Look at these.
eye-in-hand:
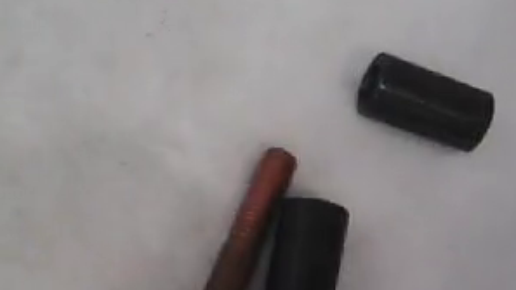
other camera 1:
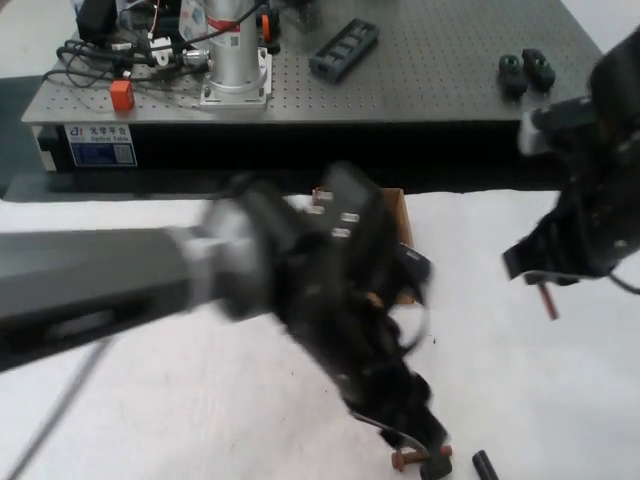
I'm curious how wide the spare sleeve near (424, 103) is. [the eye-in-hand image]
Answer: 1.5 cm
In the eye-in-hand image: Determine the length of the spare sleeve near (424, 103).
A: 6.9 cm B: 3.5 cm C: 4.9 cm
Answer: B
